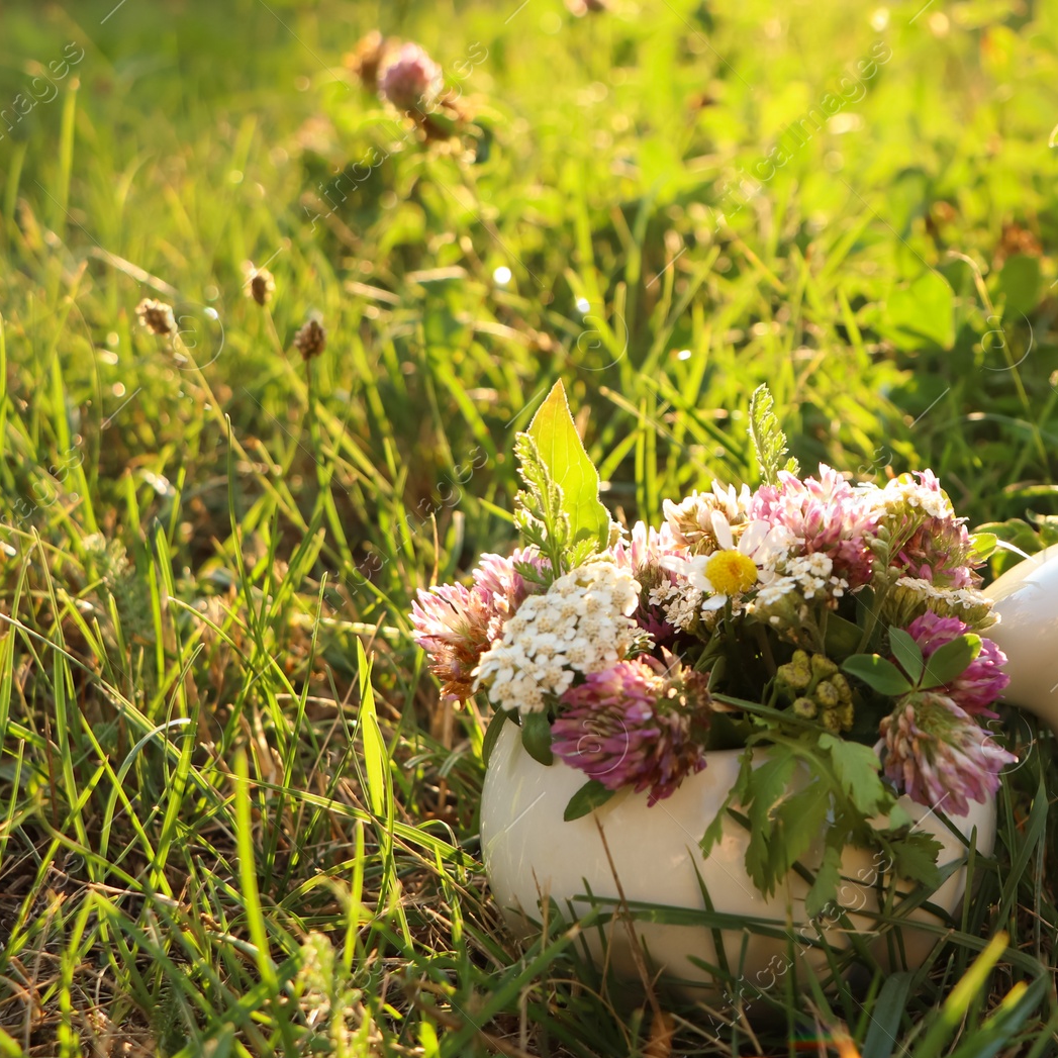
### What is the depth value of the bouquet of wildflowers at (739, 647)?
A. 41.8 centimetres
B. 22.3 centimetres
A.

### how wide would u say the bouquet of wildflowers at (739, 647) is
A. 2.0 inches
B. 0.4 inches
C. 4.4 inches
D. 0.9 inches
C.

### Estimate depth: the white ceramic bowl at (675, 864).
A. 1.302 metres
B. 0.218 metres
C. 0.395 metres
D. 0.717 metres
C.

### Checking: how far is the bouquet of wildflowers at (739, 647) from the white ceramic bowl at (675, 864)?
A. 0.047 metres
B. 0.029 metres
A.

